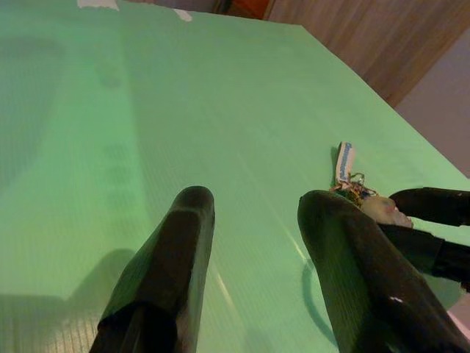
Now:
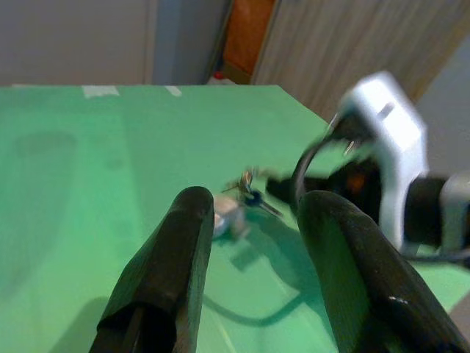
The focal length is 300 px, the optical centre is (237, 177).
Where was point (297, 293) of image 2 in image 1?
hidden
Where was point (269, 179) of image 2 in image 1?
moved
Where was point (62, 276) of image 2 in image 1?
[50, 201]
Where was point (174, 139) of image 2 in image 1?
[182, 65]
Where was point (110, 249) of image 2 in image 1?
[107, 176]
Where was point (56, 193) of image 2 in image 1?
[43, 109]
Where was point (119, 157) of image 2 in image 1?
[118, 77]
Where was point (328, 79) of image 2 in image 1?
[347, 26]
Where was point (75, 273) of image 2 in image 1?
[65, 200]
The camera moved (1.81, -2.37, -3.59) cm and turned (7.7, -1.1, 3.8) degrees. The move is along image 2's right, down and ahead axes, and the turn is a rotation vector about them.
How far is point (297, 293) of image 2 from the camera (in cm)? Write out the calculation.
Same point in image 1: hidden, so can't triangulate
Estimated depth ≈ 24.2 cm
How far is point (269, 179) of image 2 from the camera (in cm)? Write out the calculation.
Same point in image 1: it moved, so can't triangulate
Estimated depth ≈ 26.1 cm
